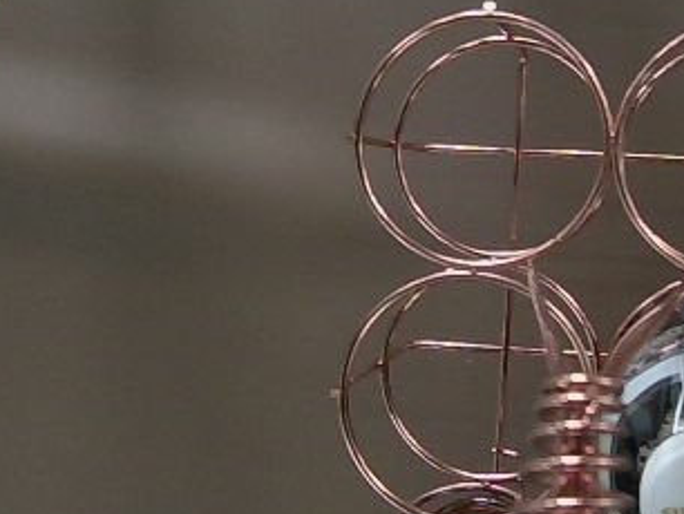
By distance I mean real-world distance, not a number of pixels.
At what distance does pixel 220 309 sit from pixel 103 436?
0.097m

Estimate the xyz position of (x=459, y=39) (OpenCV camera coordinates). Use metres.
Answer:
(0.063, -0.118, 0.555)

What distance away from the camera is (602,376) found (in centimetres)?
29.1

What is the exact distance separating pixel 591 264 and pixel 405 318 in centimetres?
10.3

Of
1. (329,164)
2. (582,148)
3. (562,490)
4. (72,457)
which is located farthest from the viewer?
(72,457)

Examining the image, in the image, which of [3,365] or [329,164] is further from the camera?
[3,365]

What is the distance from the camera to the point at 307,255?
0.577 m

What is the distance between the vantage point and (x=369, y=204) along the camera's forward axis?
22.18 inches

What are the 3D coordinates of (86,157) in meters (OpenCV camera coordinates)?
(-0.145, -0.057, 0.615)

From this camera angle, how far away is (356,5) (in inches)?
22.51

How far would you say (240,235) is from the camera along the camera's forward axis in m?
0.588

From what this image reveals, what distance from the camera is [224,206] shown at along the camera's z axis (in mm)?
591

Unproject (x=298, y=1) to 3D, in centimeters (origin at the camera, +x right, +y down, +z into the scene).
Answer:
(-2.4, -14.3, 58.1)

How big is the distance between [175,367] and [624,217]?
260mm

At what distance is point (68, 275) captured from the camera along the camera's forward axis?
0.617m

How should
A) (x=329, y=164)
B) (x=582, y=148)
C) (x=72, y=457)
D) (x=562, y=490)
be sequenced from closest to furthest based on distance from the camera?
(x=562, y=490) < (x=582, y=148) < (x=329, y=164) < (x=72, y=457)

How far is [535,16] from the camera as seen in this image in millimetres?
543

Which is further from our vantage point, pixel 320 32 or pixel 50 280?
pixel 50 280

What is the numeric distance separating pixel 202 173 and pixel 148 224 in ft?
0.139

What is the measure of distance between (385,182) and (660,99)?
0.153 metres

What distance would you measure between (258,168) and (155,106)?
7.2cm

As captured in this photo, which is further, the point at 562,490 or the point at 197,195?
the point at 197,195

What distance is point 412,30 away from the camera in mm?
563
